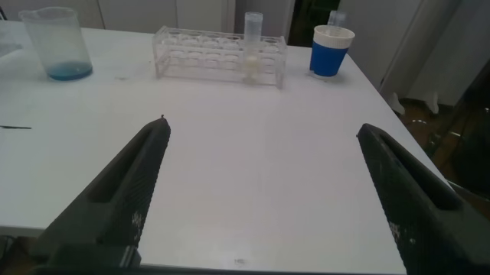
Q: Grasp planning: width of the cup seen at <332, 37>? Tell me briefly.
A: To fit around the cup seen at <332, 37>, the fingers should spread 6.1 centimetres.
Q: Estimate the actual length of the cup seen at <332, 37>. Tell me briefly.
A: Along its longest axis, the cup seen at <332, 37> measures 9.7 centimetres.
